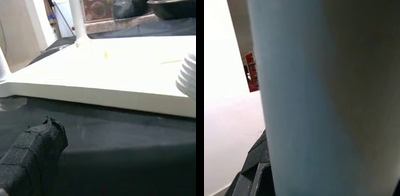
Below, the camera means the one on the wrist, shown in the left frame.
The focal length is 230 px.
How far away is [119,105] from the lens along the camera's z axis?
0.35 m

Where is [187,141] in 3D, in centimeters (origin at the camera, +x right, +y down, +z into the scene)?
(10.1, 4.9, 24.9)

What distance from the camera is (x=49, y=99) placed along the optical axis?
432mm

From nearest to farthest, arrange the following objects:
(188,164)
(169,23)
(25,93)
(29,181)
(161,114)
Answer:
(29,181)
(188,164)
(161,114)
(25,93)
(169,23)

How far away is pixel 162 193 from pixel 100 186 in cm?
6.9

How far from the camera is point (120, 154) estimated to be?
0.26 metres

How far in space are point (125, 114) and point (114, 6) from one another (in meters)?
1.01

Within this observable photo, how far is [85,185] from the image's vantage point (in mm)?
264

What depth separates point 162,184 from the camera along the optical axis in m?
0.24

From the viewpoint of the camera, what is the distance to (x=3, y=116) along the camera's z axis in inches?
15.79

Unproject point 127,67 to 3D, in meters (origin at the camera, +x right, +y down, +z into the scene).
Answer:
(0.061, -0.061, 0.470)

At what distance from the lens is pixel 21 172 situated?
0.07 meters

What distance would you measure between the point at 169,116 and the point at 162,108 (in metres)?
0.01

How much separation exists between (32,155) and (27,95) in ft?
1.31

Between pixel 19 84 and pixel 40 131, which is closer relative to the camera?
pixel 40 131

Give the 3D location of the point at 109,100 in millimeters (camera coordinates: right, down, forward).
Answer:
(18, 3, 356)

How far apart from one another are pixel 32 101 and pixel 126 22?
3.009 feet

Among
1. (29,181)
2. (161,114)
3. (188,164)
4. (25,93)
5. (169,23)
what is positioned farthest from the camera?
(169,23)

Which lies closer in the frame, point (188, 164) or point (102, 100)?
point (188, 164)

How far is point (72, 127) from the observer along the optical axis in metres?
0.33

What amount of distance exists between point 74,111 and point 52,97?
7.5cm

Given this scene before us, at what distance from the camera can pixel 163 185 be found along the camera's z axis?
0.24m

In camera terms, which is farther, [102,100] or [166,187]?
[102,100]
